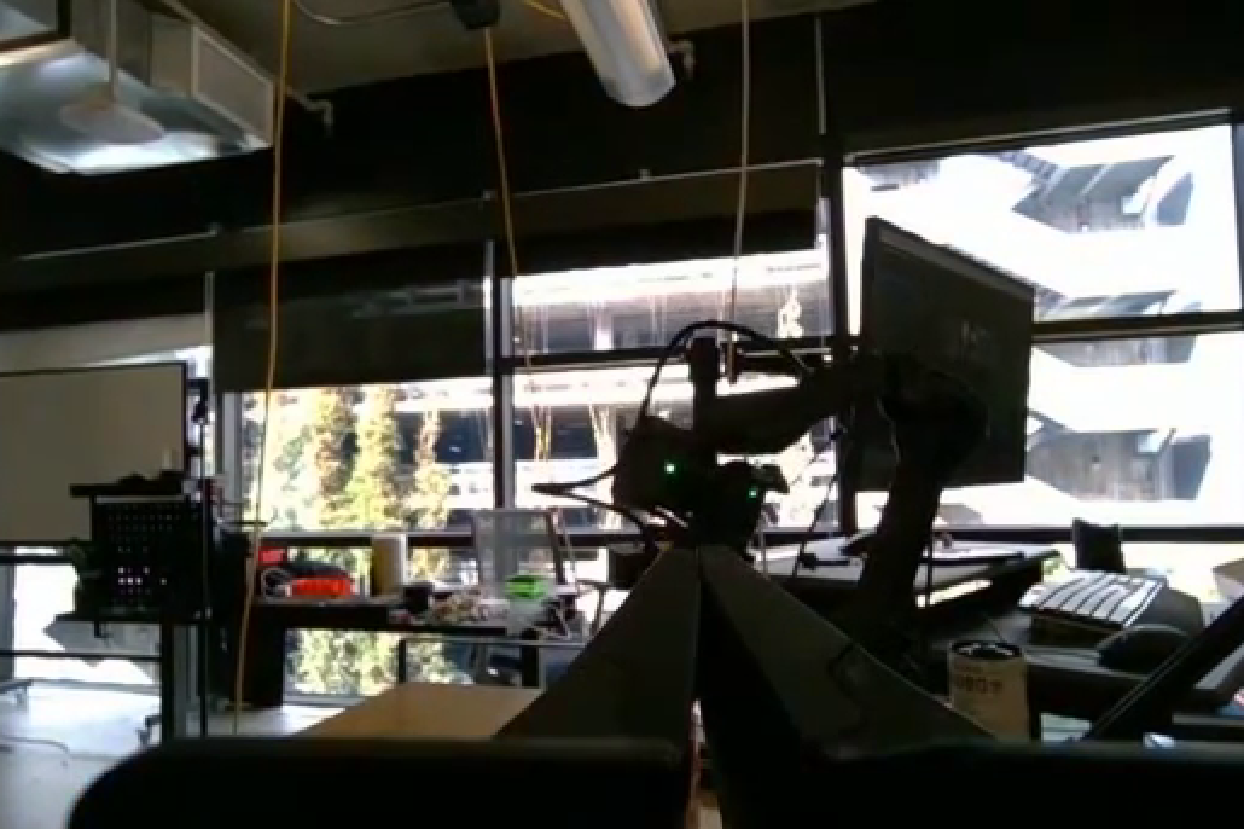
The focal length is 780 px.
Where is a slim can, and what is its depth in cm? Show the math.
Location: (989, 697)
Endpoints: (950, 690), (1027, 690)
Apparent size = 1027 - 950 = 77 px
Real size ≈ 5.7 cm
Distance = focal length × real size / apparent size = 780 × 5.7 / 77 = 57.7 cm
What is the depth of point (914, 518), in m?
0.76
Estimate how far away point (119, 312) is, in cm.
360.9
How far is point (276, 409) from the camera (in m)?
3.54
